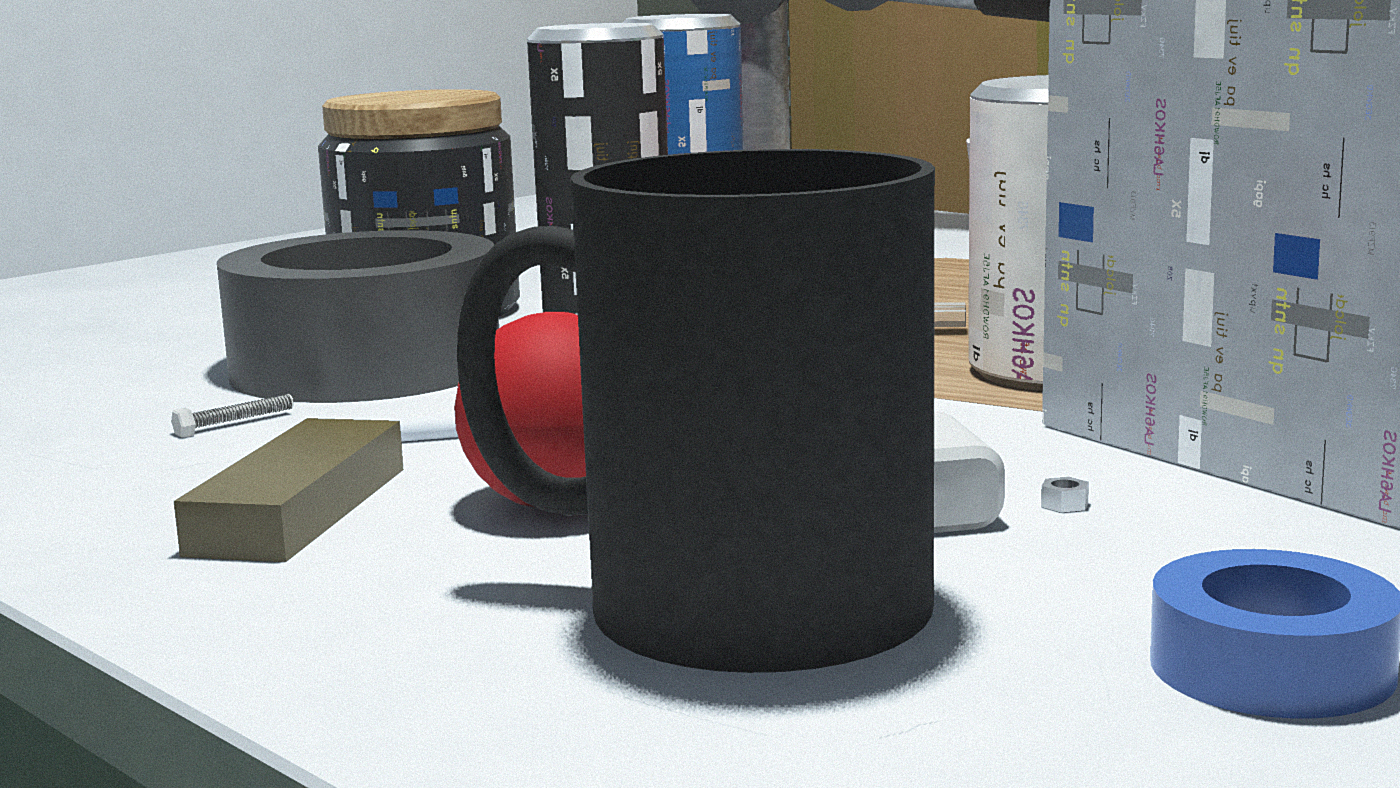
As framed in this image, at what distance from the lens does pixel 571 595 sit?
0.45 meters

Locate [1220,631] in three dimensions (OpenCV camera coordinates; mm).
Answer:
(112, 51, 371)

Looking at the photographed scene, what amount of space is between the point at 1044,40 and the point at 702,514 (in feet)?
2.95

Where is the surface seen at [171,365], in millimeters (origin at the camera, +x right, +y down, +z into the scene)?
(-222, -12, 725)

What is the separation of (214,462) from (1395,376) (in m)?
0.37

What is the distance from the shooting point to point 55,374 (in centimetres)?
71.6

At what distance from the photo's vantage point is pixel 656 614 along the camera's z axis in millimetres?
406

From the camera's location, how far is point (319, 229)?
3.519 feet

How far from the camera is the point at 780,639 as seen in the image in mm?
398

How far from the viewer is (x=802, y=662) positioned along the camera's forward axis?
40.1cm

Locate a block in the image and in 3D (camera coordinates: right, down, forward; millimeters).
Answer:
(288, 490), at (-118, 28, 493)

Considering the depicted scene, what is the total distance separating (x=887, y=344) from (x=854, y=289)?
17 mm

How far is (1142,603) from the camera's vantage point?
17.09 inches

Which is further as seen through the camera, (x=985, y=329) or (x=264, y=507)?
(x=985, y=329)

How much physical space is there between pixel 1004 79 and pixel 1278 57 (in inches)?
6.98

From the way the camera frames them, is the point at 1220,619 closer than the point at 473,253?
Yes

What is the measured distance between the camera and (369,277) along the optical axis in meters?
0.65

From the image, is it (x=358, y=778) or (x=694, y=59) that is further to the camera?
(x=694, y=59)
